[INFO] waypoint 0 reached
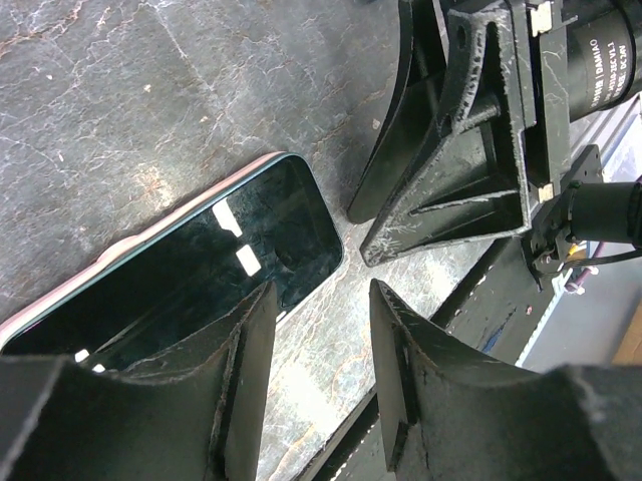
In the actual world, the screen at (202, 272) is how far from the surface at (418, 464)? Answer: 12.3 cm
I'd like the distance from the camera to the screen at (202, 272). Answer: 17.0 cm
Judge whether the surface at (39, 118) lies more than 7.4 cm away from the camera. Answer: yes
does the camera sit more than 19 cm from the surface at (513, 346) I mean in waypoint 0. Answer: yes
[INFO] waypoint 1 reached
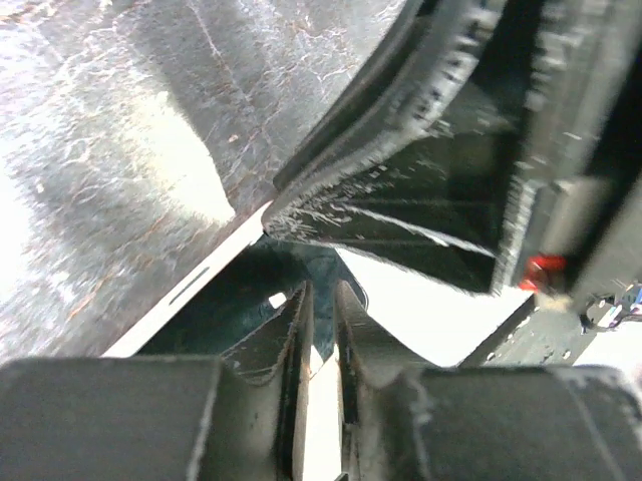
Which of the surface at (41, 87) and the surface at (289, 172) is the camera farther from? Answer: the surface at (289, 172)
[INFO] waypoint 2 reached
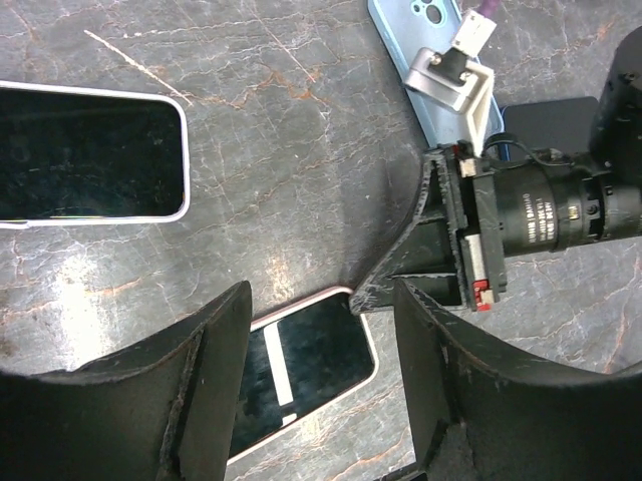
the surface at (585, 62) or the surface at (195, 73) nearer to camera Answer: the surface at (195, 73)
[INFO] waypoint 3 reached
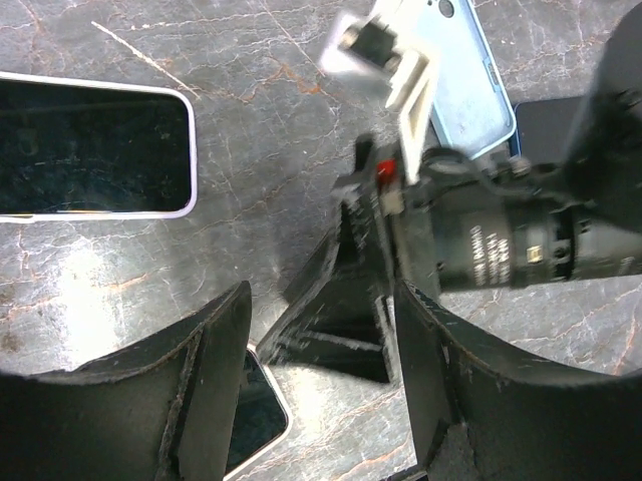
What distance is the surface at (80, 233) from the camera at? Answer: 22.2 cm
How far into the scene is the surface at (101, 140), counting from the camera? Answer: 21.6 cm
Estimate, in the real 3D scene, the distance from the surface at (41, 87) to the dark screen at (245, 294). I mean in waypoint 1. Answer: 9.4 cm
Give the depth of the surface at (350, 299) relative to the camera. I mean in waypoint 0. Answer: 24.8 cm
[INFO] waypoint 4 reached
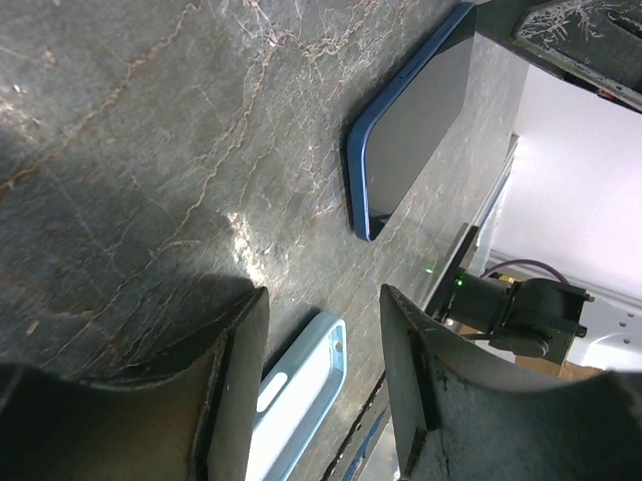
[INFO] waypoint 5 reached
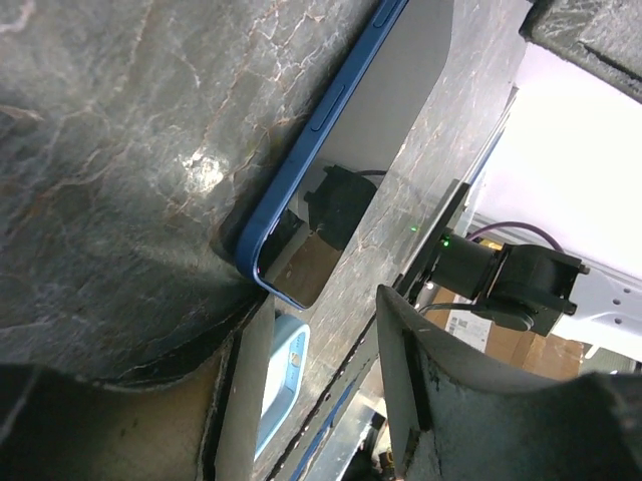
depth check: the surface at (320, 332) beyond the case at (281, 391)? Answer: yes
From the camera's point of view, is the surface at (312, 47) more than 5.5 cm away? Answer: yes
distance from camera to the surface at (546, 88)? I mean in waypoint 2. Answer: 38.3 cm
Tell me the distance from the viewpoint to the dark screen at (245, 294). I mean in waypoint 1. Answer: 15.8 cm
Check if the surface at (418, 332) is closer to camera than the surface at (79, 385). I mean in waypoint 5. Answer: no
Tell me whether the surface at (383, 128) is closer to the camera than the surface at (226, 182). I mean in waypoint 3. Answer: no
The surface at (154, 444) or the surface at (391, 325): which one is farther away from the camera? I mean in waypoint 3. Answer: the surface at (391, 325)
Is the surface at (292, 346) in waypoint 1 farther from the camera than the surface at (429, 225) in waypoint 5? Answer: no
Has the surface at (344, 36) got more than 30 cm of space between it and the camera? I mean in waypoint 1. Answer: no
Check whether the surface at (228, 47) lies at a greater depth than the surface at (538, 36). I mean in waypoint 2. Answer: no
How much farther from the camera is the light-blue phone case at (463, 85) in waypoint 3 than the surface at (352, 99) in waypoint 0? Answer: 9.3 cm
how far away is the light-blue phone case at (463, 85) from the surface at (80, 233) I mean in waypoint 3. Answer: 30.4 cm
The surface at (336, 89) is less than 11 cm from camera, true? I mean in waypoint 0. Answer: no
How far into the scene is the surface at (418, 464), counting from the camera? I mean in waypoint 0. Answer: 7.5 cm
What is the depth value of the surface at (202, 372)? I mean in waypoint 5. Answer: 7.0 cm
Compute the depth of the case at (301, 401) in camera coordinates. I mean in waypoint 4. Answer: 22.0 cm
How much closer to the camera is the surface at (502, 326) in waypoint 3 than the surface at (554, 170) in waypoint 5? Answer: 29.1 cm
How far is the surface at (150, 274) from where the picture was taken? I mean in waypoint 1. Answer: 13.6 cm
